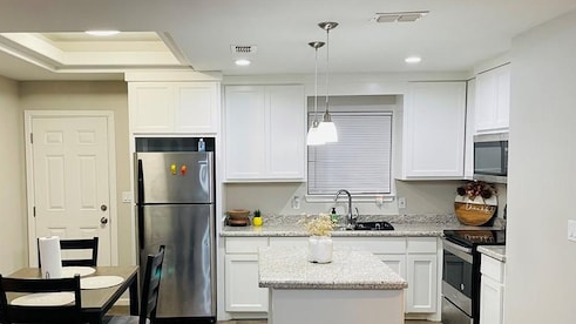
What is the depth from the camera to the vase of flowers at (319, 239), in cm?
341.0
